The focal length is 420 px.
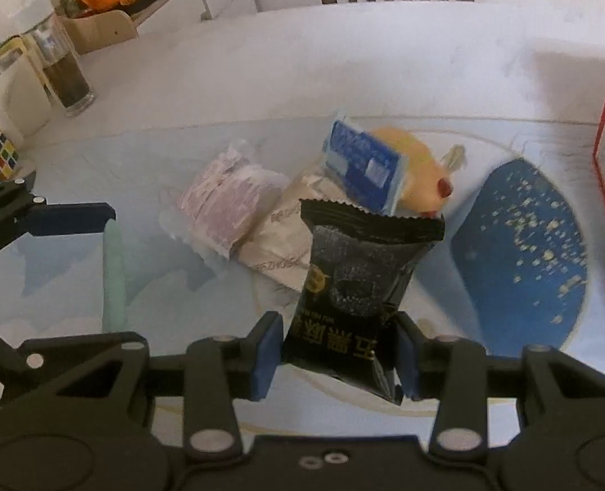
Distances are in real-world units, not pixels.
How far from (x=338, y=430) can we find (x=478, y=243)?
0.16 m

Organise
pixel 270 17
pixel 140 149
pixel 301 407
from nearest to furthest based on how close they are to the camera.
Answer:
pixel 301 407, pixel 140 149, pixel 270 17

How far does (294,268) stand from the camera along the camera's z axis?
278 mm

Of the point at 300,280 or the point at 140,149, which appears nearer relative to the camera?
the point at 300,280

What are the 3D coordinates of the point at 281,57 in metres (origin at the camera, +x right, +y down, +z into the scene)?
(-0.031, -0.243, 0.503)

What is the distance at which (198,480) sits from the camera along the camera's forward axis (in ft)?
0.16

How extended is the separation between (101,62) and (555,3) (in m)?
1.23

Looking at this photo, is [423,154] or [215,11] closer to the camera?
[423,154]

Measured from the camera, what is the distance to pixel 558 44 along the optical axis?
406 millimetres

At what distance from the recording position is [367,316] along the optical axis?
0.13 metres

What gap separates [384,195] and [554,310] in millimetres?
136

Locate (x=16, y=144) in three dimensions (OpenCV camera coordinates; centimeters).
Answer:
(-45.8, -15.1, 53.5)

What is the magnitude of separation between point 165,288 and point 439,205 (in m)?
0.22

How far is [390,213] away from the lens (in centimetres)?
26.0

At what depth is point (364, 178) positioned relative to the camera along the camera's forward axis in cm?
27.7

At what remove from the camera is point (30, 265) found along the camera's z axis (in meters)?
0.38

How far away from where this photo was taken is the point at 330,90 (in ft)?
1.41

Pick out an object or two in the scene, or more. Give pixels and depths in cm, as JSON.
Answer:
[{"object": "pink packet", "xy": [228, 204], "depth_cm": 29.8}, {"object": "black snack packet", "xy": [357, 282], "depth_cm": 13.3}, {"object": "yellow-rimmed container", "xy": [3, 91], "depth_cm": 48.6}, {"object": "yellow toy", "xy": [419, 170], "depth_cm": 27.9}, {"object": "beige packet", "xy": [284, 237], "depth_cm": 28.5}, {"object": "blue packet", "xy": [363, 159], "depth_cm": 27.6}]
